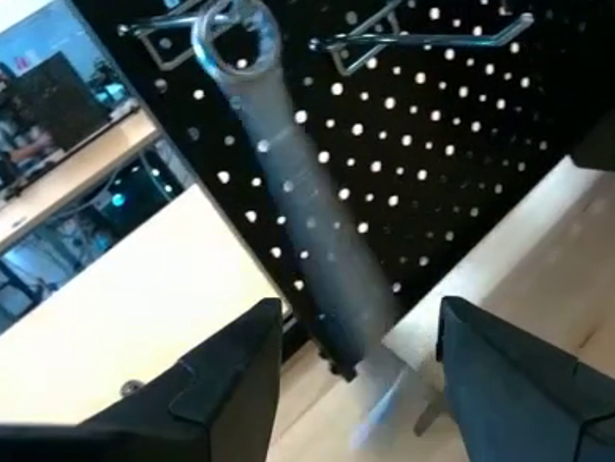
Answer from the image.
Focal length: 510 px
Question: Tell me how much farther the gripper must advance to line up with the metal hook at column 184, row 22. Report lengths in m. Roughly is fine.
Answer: That'd be 0.12 m.

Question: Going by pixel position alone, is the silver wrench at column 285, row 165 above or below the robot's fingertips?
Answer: The silver wrench at column 285, row 165 appears above the robot's fingertips in the picture.

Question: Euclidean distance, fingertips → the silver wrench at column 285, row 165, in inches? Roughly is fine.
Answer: The silver wrench at column 285, row 165 is 6 in away.

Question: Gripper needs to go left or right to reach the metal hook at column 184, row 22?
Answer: Going by the photo, left.

